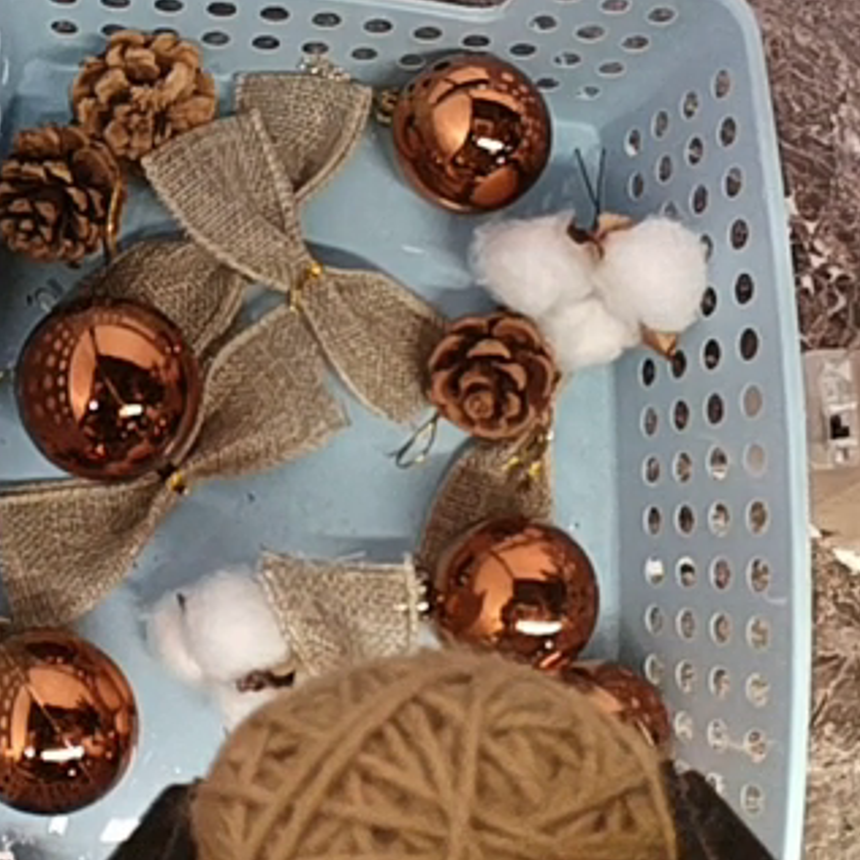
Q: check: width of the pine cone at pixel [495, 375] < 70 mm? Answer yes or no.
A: Yes
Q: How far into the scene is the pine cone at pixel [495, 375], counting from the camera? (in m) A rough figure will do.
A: The camera sees the pine cone at pixel [495, 375] at a depth of 0.25 m.
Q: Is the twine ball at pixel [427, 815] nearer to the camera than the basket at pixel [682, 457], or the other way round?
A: Checking the basket at pixel [682, 457] against the twine ball at pixel [427, 815], the one with less depth is the twine ball.
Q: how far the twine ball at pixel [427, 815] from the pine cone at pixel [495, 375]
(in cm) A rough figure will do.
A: The Euclidean distance from the twine ball at pixel [427, 815] to the pine cone at pixel [495, 375] measures 18 cm.
